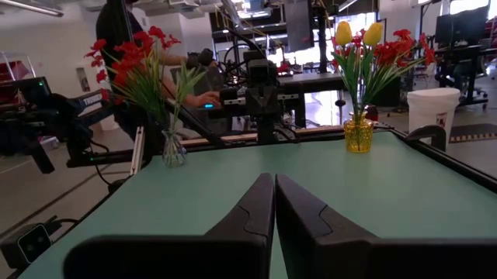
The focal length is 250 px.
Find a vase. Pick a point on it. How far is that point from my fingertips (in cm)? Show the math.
Where the fingertips would meet: at (275, 183), depth ~ 10.9 cm
Vase: at (358, 129), depth ~ 63.5 cm
Ahead = object depth - fingertip depth = 63.5 - 10.9 = 52.6 cm
Right of the fingertips ~ 26.0 cm
Down from the fingertips ~ -4.7 cm
Straight-line distance = sqrt(ahead**2 + right**2 + down**2) = sqrt(52.6**2 + 26.0**2 + (-4.7)**2) = 58.9 cm
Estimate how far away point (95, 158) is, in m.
0.810
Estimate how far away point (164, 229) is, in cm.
41.9
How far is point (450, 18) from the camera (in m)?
3.871
